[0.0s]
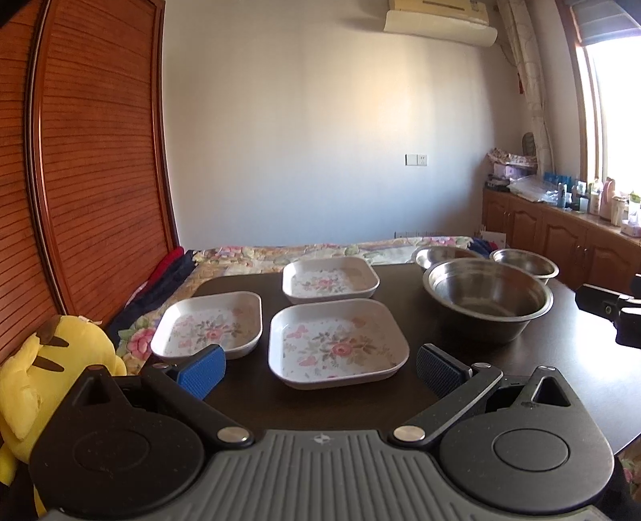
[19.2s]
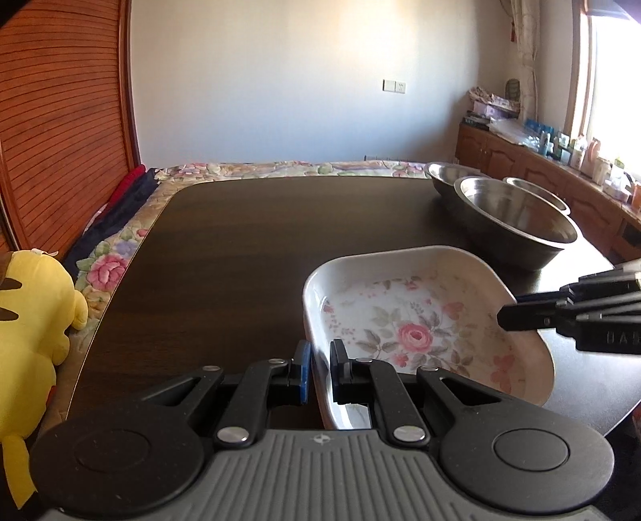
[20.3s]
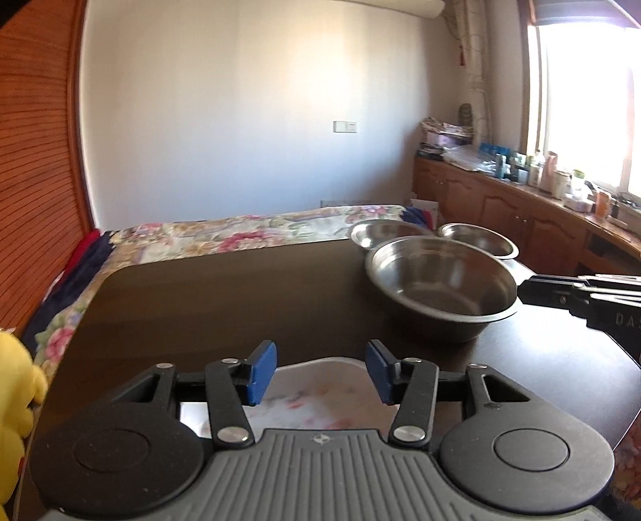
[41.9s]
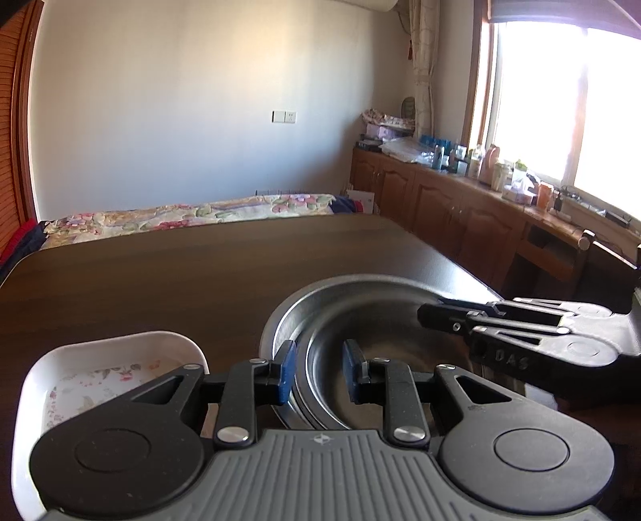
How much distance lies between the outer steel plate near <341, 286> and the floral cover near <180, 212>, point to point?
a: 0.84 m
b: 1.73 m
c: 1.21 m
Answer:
c
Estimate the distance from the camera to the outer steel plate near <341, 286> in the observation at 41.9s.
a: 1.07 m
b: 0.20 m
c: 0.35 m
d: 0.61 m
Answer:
b
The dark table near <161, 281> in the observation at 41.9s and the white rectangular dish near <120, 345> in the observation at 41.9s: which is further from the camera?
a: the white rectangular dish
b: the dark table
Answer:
b
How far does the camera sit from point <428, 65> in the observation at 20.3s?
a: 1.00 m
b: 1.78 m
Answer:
b
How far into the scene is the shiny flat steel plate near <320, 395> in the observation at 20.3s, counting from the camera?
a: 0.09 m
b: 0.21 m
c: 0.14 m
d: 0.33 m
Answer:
b
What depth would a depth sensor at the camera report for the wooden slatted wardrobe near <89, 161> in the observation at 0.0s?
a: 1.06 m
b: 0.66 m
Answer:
b
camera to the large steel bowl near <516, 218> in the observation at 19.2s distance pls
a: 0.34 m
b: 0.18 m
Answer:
a
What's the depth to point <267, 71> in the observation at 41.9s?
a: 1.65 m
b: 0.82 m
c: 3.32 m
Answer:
a
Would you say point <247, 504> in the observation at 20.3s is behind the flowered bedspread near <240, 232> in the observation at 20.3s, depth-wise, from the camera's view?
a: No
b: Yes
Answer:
a
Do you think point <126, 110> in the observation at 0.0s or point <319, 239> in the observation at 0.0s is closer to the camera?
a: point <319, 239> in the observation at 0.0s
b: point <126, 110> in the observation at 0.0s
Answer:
b
